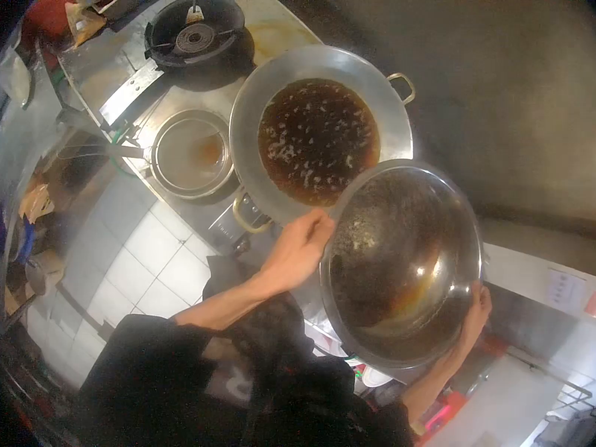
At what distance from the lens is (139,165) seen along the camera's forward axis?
56.0cm

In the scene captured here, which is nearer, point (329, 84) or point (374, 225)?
point (374, 225)

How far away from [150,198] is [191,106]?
0.719m

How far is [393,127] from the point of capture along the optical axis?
0.536m

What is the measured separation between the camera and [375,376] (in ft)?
4.172

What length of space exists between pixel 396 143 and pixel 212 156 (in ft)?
1.670

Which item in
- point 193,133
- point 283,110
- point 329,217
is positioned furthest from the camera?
point 193,133

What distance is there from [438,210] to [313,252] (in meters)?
0.318

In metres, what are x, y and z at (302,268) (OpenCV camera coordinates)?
(0.005, 0.054, 0.272)

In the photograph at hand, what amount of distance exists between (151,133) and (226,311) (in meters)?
0.567

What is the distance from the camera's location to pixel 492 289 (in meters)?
0.856

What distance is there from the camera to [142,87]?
0.457m

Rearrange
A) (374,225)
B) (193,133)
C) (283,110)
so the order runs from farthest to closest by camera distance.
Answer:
(193,133) > (283,110) > (374,225)

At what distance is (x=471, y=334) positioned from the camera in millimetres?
310

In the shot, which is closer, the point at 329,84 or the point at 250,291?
the point at 250,291

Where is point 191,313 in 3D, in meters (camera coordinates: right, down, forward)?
(-0.152, 0.128, 0.284)

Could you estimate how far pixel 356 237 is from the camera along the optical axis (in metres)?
0.379

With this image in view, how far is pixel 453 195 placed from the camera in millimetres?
397

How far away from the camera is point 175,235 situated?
117.9 centimetres

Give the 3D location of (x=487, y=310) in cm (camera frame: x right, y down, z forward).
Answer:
(38.7, 18.4, 32.8)

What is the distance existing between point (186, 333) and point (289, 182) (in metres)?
0.400

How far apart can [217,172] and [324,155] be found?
0.300 meters

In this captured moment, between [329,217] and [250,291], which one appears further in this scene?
[329,217]
